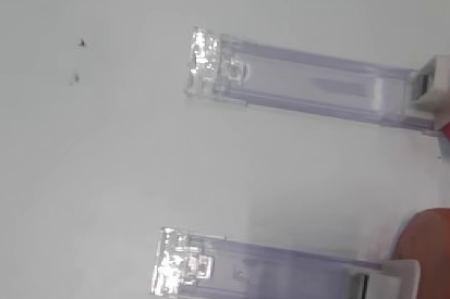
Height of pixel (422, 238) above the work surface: 58 mm.
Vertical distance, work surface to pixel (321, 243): 0 mm.
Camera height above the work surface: 303 mm.
